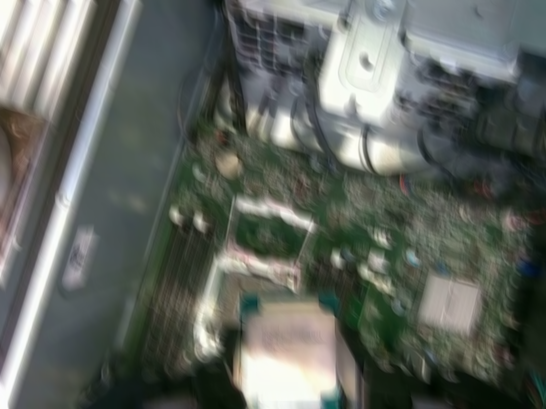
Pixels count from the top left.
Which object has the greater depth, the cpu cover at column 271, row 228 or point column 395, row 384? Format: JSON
{"result": "cpu cover at column 271, row 228"}
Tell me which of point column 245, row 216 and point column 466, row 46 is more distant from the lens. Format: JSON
{"result": "point column 245, row 216"}
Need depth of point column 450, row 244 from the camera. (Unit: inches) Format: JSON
{"result_in": 11}
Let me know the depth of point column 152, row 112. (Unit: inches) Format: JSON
{"result_in": 8}
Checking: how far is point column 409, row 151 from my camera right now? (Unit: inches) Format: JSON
{"result_in": 12}
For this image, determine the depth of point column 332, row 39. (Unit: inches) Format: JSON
{"result_in": 8}
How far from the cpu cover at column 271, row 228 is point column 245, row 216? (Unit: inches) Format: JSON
{"result_in": 1}
